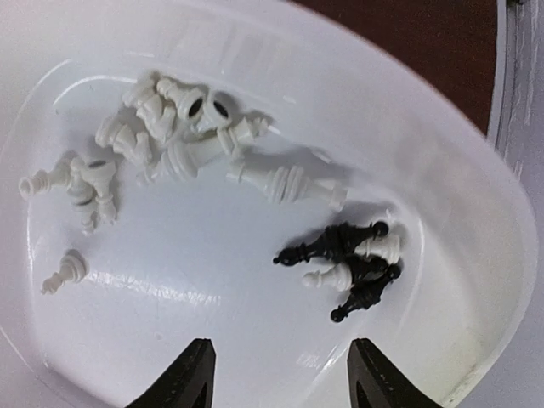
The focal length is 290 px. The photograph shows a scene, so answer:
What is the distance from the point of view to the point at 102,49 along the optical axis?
10.8 cm

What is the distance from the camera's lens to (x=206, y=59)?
0.385 ft

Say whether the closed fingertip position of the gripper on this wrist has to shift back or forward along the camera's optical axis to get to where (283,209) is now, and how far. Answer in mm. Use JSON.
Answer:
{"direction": "forward", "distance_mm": 53}

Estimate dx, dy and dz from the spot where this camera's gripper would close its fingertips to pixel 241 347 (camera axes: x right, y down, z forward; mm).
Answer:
(-24, 40, 80)

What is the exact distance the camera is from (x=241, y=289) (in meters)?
0.159

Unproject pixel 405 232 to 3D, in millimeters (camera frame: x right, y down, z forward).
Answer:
(66, 16, 137)

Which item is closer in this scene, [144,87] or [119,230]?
[144,87]

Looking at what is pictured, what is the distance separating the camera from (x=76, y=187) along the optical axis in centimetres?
13.4

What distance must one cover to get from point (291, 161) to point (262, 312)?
90 mm

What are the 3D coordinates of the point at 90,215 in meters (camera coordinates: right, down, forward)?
(-0.107, 0.008, 0.142)

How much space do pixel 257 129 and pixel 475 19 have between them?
14.8 centimetres

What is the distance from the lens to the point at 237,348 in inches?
6.77

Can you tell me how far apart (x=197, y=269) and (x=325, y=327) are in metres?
0.085

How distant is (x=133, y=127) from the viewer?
13.0 centimetres

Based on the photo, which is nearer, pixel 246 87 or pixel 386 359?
pixel 386 359

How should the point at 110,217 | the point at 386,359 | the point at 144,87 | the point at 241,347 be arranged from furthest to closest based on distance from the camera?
the point at 241,347
the point at 110,217
the point at 144,87
the point at 386,359

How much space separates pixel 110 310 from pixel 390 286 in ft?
0.597

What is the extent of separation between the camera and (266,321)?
0.542 feet

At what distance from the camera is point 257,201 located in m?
0.144

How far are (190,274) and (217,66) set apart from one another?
0.112 metres

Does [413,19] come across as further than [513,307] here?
Yes

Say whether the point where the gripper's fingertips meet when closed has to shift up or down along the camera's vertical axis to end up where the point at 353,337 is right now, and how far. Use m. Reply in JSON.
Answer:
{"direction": "down", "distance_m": 0.031}

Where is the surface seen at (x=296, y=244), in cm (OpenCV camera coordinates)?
(1.0, 2.2, 15.0)

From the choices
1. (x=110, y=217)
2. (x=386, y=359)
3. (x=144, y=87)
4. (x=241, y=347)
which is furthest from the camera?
(x=241, y=347)

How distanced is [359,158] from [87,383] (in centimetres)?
29.9

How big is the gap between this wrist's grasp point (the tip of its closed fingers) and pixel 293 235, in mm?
68

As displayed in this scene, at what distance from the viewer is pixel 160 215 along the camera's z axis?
147 mm
